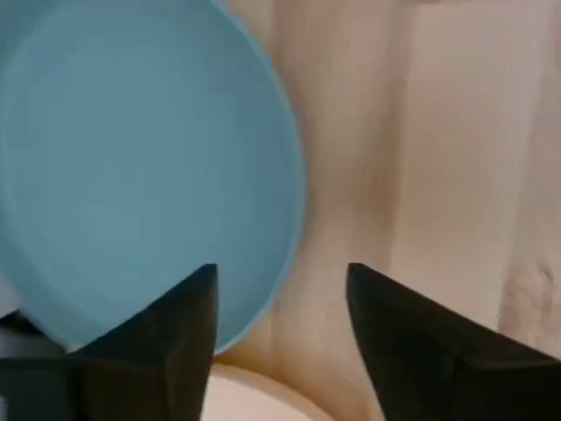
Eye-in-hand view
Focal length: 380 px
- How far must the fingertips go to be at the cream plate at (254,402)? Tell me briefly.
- 9.4 centimetres, roughly.
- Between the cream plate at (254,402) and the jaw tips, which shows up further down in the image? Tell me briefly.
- In the image, the cream plate at (254,402) appears further down.
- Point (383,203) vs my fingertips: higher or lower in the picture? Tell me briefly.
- In the picture, point (383,203) appears higher than the fingertips.
